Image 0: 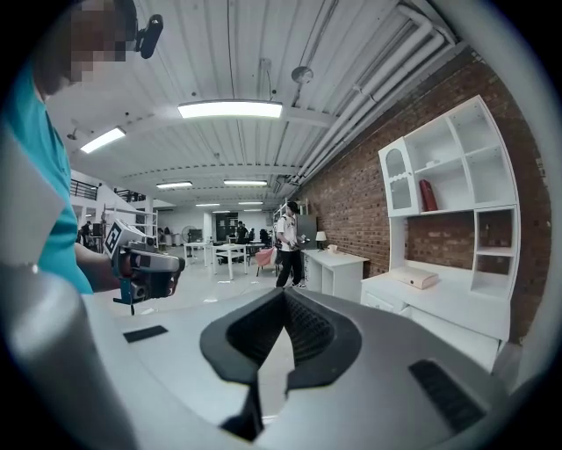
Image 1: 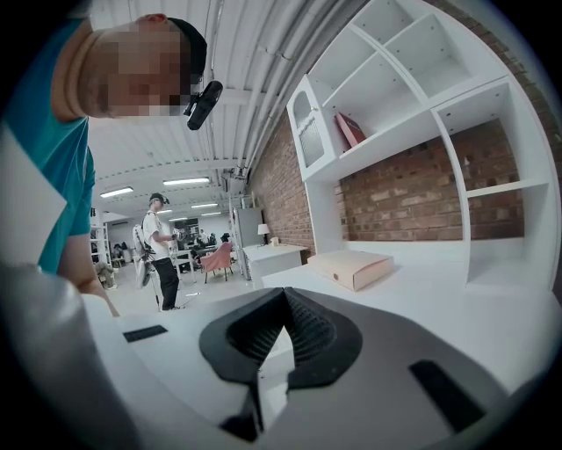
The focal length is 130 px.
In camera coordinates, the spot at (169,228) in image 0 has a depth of 3.90 m.
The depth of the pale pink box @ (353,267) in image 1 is 0.41 m.
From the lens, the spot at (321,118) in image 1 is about 0.55 m away.
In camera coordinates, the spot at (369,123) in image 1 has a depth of 0.55 m.
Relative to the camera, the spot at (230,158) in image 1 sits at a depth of 3.00 m.
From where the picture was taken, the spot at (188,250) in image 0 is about 4.18 m away.
